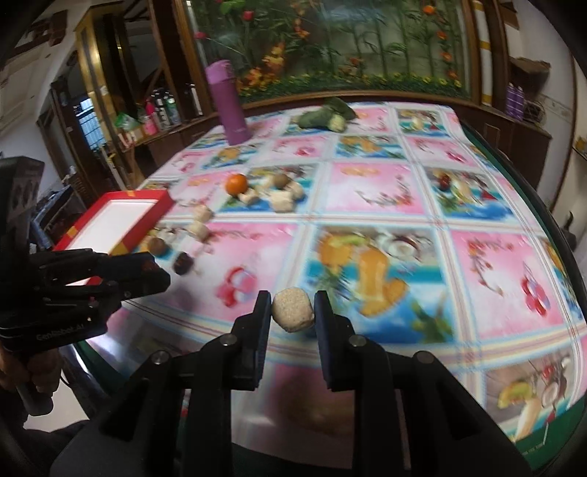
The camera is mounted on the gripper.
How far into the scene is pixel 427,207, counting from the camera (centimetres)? 22.9 cm
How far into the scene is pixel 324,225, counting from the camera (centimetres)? 23.9 cm
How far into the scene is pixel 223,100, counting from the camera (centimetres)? 44.5 cm
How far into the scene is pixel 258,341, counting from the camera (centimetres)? 7.8 cm
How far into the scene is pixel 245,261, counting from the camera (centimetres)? 22.2 cm
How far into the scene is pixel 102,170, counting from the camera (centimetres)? 272.4 cm
